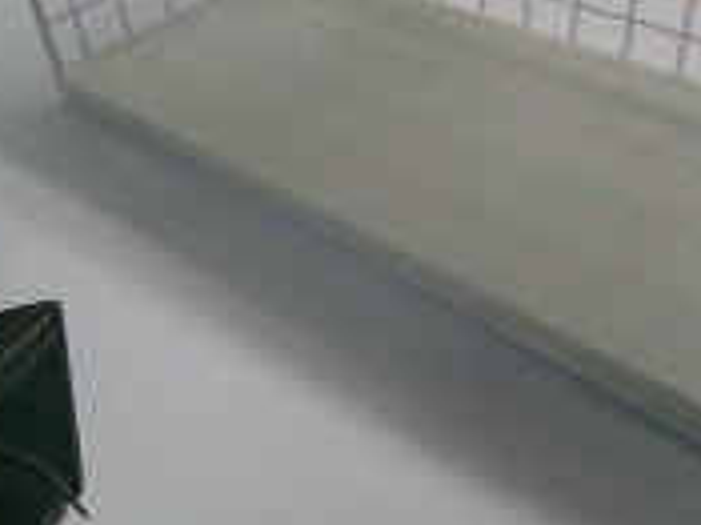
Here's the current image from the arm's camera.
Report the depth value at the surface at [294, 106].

It's about 36.4 centimeters away.

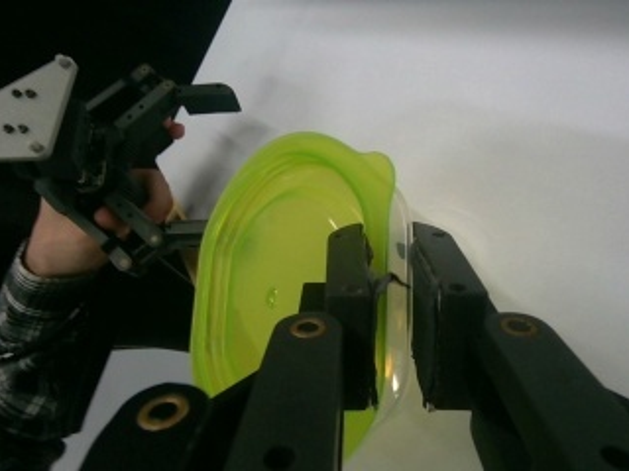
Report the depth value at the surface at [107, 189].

It's about 28.4 centimeters away.

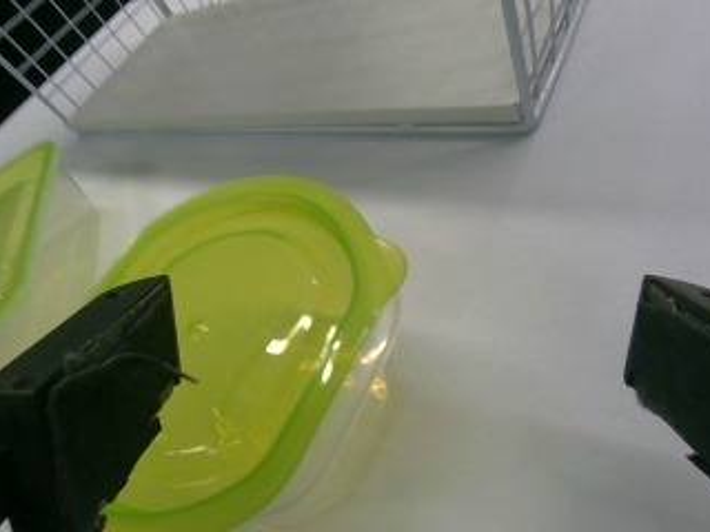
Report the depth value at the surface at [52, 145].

It's about 28.9 centimeters away.

